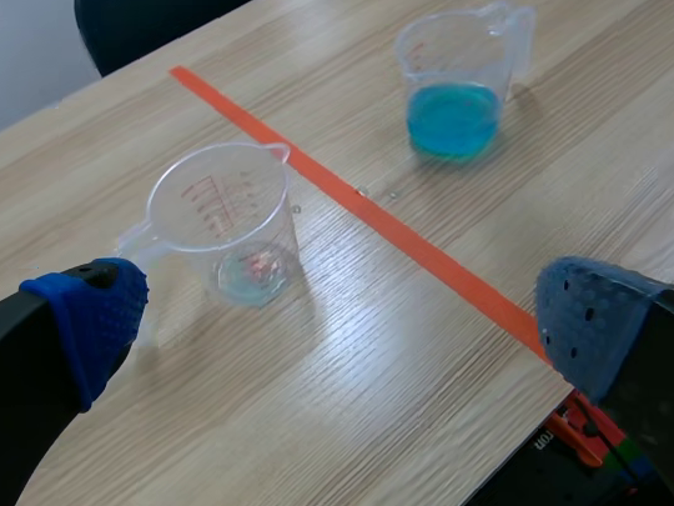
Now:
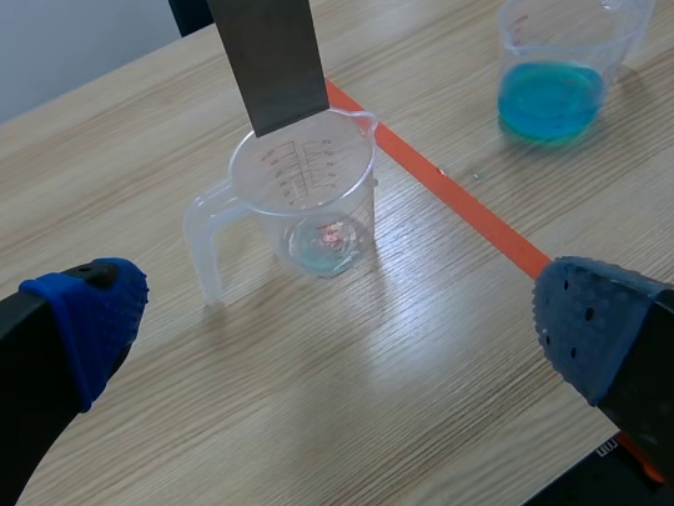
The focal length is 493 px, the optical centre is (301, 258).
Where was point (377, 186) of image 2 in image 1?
[300, 213]
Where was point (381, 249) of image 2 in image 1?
[308, 273]
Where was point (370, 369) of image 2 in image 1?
[305, 393]
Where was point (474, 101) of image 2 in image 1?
[387, 124]
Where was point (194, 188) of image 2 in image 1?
[120, 228]
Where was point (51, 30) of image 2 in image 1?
out of view
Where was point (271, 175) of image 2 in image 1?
[193, 211]
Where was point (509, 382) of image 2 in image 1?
[438, 391]
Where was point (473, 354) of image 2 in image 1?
[402, 367]
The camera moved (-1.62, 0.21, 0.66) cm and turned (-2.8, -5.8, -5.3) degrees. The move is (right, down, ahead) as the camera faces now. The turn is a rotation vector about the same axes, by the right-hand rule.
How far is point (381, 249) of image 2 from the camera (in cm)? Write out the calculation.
In image 1: (308, 273)
Lens distortion: small
Without the rotation = (308, 273) rotated by (2.8, 5.8, 5.3) degrees = (358, 252)
Shift in x = 358 - 381 = -23 px
Pixels from centre = 358 - 301 = 57 px
Depth = (focal length * move right - pixels from centre * move ahead) / shift = (493 * (-1.62) - 57 * 0.66) / (-23) = (-798.66 - 37.62) / (-23) = -836.28 / (-23) = 36.4 cm
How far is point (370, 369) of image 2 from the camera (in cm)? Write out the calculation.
In image 1: (305, 393)
Lens distortion: small
Without the rotation = (305, 393) rotated by (2.8, 5.8, 5.3) degrees = (343, 370)
Shift in x = 343 - 370 = -27 px
Pixels from centre = 343 - 301 = 42 px
Depth = (focal length * move right - pixels from centre * move ahead) / shift = (493 * (-1.62) - 42 * 0.66) / (-27) = (-798.66 - 27.72) / (-27) = -826.38 / (-27) = 30.6 cm
